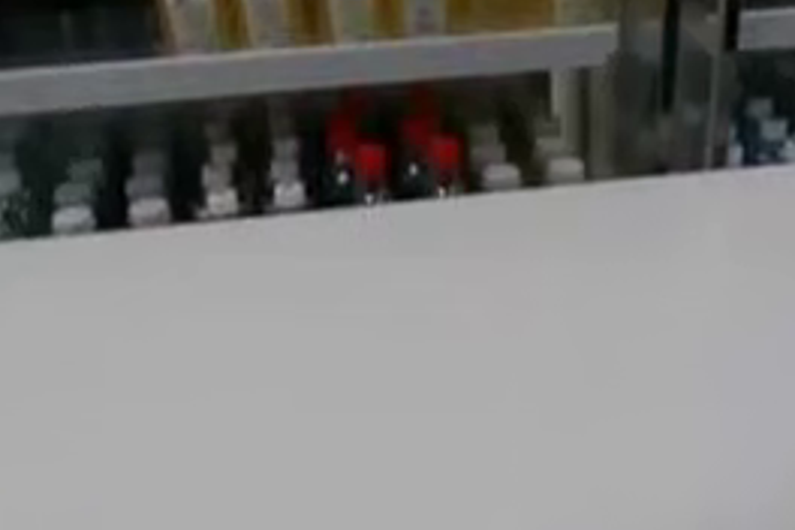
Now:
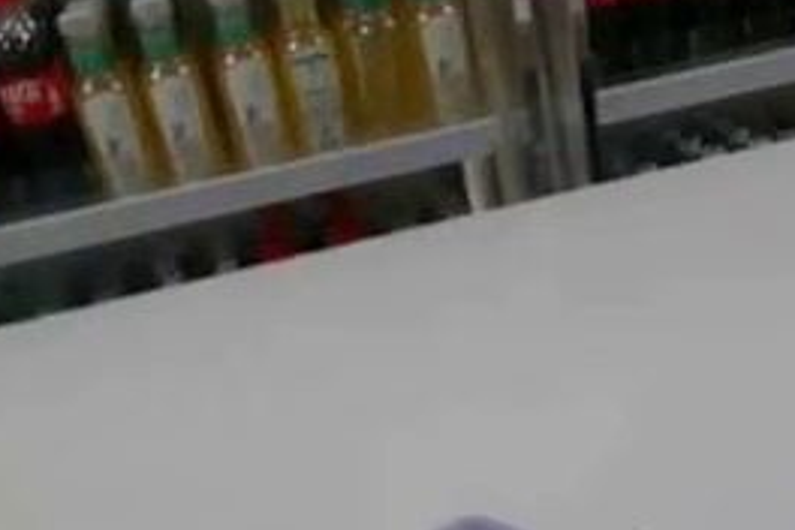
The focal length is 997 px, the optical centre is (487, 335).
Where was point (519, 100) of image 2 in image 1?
[650, 8]
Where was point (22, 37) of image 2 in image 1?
out of view
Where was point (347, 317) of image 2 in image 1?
[506, 305]
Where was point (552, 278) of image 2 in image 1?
[772, 294]
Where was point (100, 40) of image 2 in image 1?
out of view
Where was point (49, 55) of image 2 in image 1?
out of view
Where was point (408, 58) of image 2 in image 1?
out of view
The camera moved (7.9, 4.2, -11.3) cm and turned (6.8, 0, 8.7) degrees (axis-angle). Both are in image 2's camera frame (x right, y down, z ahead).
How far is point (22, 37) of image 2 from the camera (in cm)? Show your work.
Same point in image 1: out of view, so can't triangulate
Estimated depth ≈ 99.0 cm
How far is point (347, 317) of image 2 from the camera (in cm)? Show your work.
Same point in image 1: (506, 305)
Lens distortion: small
Corrected for the turn = (506, 305) rotated by (-6.8, 0, -8.7) degrees = (510, 421)
Disparity in x = 510 - 347 = 163 px
Pixels from centre = 510 - 487 = 23 px
Depth = (focal length × move right - pixels from centre × move ahead) / disparity = (997 × 7.9 - 23 × (-11.3)) / 163 = (7876.3 - (-259.9)) / 163 = 8136.2 / 163 = 49.9 cm
